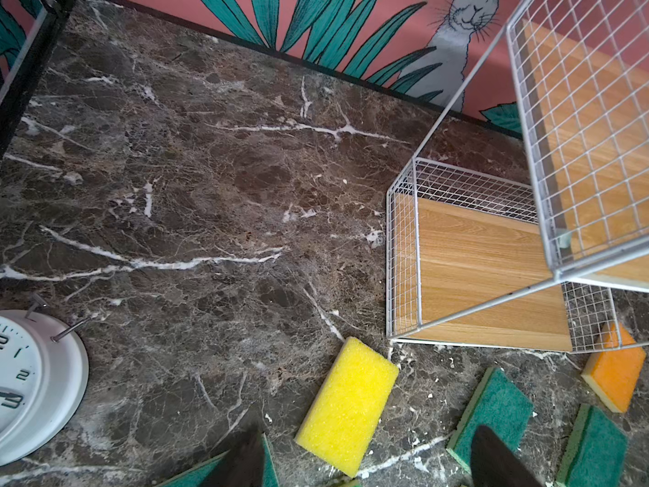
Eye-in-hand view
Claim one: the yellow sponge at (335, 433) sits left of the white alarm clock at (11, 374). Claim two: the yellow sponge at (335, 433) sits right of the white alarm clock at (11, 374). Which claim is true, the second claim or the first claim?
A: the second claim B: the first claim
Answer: A
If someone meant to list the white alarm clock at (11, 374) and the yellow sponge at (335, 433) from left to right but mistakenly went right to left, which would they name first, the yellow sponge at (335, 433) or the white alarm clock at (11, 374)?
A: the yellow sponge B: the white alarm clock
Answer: A
